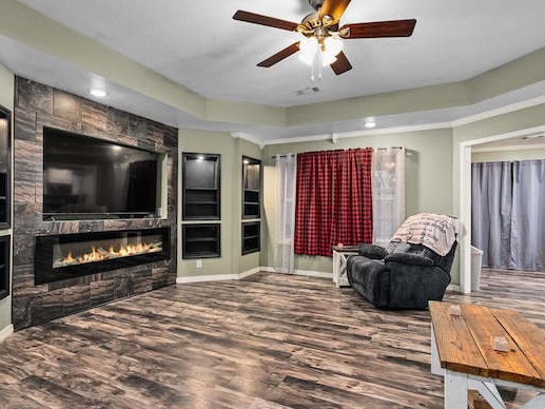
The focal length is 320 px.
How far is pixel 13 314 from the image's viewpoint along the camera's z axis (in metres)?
2.99

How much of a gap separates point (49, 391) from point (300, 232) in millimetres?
4198

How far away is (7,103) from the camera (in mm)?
2941

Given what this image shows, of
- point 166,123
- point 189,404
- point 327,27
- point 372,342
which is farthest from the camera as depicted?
point 166,123

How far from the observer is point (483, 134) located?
4345mm

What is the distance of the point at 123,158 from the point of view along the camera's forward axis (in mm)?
4264

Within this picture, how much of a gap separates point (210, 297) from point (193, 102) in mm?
2619

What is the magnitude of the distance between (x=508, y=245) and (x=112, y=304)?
7.12 m

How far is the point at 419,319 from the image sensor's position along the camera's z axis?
11.2ft

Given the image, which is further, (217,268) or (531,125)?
(217,268)

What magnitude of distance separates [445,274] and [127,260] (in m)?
4.01

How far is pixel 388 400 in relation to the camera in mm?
1928

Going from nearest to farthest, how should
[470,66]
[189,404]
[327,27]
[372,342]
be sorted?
1. [189,404]
2. [327,27]
3. [372,342]
4. [470,66]

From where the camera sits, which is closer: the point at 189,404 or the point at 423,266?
the point at 189,404

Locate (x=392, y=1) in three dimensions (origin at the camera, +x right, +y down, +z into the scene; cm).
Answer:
(90, -152, 243)

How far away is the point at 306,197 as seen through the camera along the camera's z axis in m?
5.64

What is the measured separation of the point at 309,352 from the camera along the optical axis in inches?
102

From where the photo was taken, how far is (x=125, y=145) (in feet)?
14.0

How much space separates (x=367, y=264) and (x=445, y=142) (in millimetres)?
2282

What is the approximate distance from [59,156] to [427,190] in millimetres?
4906

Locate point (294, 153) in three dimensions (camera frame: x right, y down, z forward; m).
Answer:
(0.40, -0.92, 5.78)

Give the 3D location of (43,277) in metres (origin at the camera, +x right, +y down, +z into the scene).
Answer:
(-2.33, 0.75, 3.25)

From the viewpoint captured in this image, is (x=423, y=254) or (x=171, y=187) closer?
(x=423, y=254)
